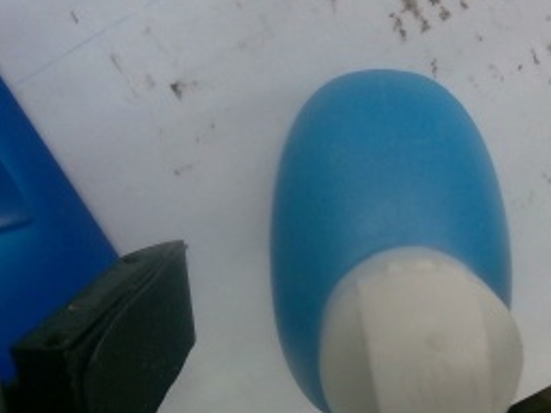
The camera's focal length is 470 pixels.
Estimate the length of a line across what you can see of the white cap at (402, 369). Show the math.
True size ≈ 3.1 cm
Edges: (320, 369), (519, 369)
Apparent size = 519 - 320 = 199 px
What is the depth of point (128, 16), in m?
0.230
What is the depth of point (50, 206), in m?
0.219
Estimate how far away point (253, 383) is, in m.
0.281
